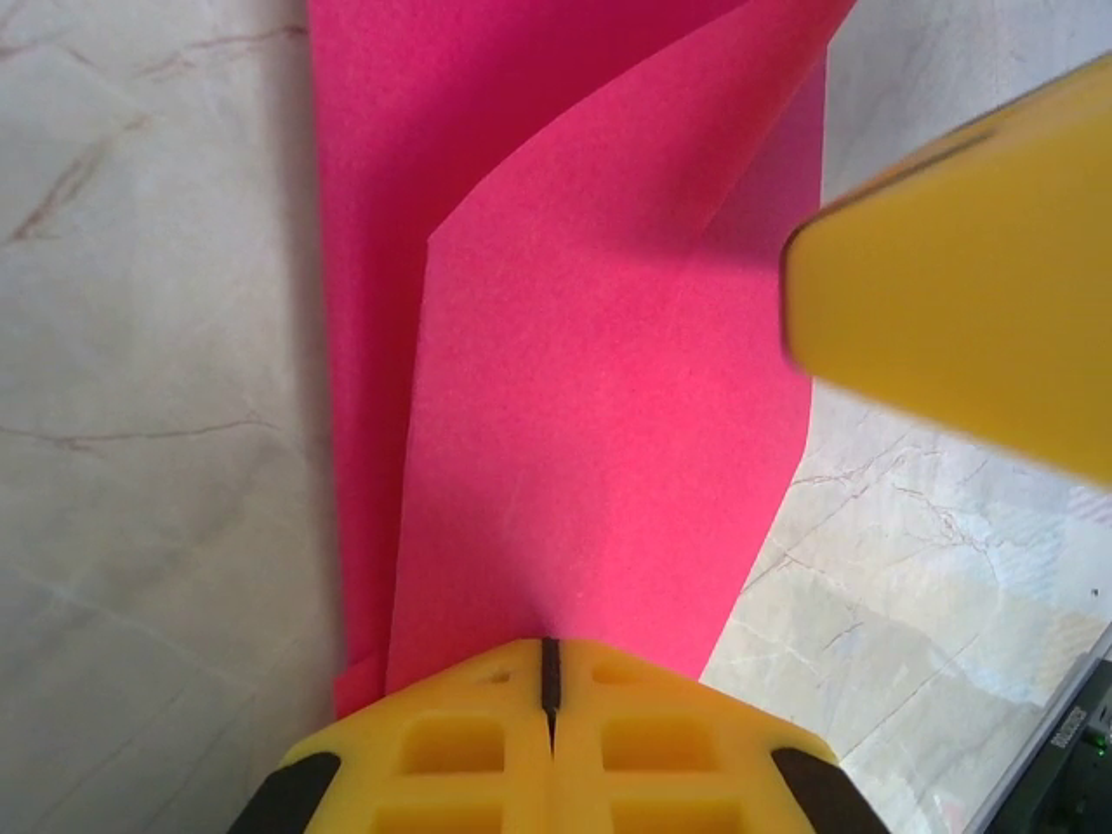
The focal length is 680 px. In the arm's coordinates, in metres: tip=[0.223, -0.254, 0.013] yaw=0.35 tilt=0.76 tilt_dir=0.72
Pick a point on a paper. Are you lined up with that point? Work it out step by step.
Paper: at (534, 164)
Spot straight below the gripper: (548, 675)
Error right in the picture ≈ -0.003 m
Error up in the picture ≈ 0.066 m
Picture right, in the arm's axes = (cos(yaw), sin(yaw)) = (cos(0.35), sin(0.35)) = (0.939, 0.343)
Picture up, in the arm's axes = (-sin(yaw), cos(yaw)) = (-0.343, 0.939)
Move = error right * picture right + error up * picture up = -0.003 * (0.939, 0.343) + 0.066 * (-0.343, 0.939) = (-0.025, 0.061) m
New position = tip + move = (0.223, -0.254) + (-0.025, 0.061) = (0.198, -0.193) m
Distance to move = sqrt((-0.025)^2 + 0.061^2) = 0.066 m
Lined up (within 0.02 m)? 0.066 >= 0.02, so no
